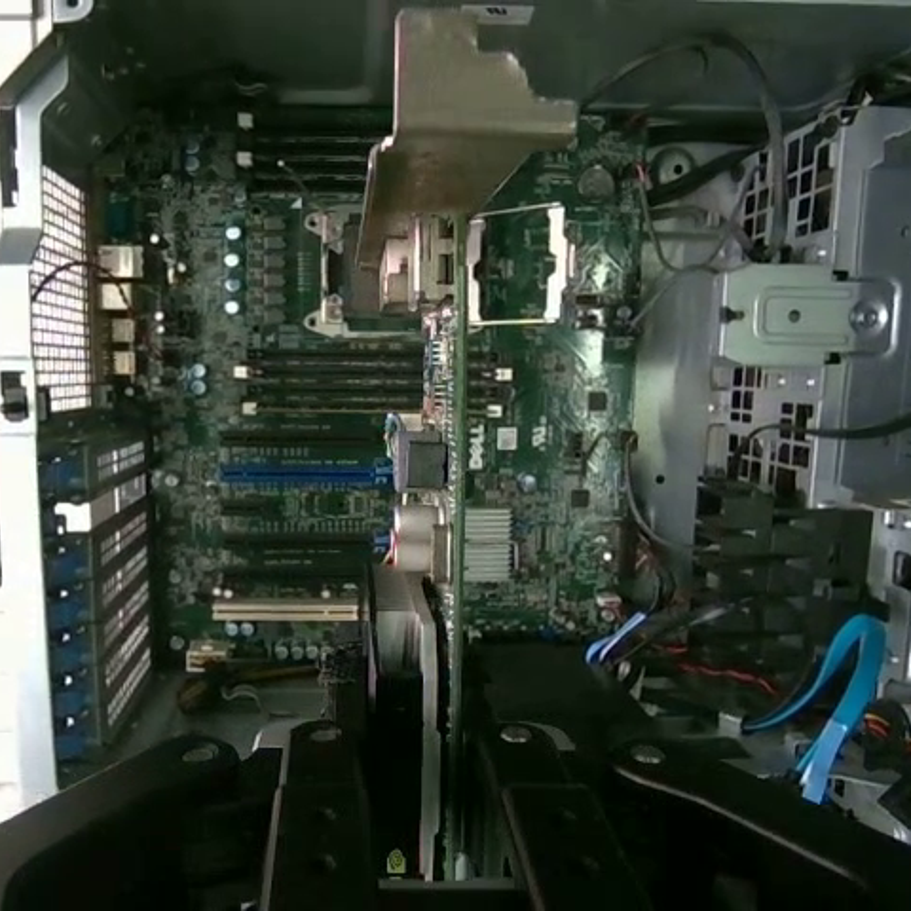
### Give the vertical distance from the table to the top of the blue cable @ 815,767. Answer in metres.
Approx. 0.179 m

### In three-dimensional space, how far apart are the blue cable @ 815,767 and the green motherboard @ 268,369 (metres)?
Approx. 0.325 m

